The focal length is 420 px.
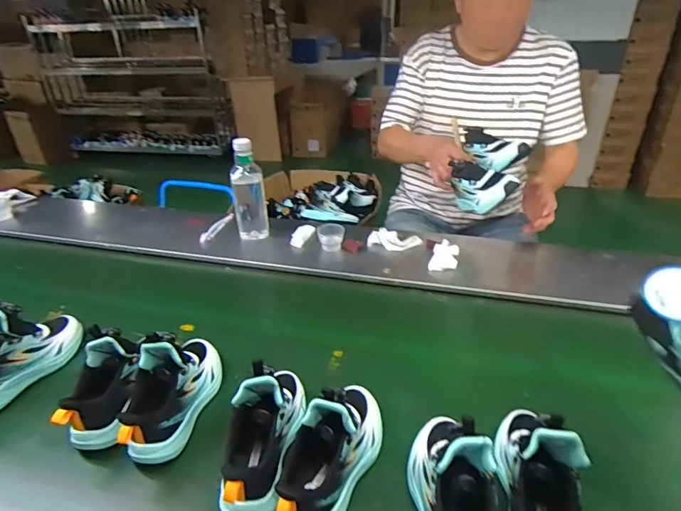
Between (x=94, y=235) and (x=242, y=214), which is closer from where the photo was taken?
(x=242, y=214)

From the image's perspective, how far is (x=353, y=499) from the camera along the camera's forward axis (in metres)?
0.517

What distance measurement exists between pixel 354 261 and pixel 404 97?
54.4cm

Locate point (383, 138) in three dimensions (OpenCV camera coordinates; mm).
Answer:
(126, -346, 1246)

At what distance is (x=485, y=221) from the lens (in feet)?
4.128

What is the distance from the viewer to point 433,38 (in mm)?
1202

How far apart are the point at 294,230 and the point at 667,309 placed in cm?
82.1

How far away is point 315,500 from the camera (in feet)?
1.468

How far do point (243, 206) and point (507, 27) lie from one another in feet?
2.619

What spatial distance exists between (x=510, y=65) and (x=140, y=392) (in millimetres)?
1147

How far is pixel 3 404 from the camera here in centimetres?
62.8

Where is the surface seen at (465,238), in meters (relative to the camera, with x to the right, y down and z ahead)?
(0.325, -0.044, 1.100)

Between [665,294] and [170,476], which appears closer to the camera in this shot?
[665,294]

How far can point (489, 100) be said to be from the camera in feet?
3.828

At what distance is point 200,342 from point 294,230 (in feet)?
1.435

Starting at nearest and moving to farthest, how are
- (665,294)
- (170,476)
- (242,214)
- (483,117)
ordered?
(665,294) < (170,476) < (242,214) < (483,117)

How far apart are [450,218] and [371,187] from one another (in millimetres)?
559

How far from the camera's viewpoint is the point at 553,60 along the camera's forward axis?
3.627 feet

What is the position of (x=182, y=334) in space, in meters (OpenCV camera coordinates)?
(-0.299, 0.149, 0.797)

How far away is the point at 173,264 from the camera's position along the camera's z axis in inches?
40.04

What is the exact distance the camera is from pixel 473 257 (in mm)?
1088

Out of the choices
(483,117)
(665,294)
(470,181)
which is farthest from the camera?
(483,117)
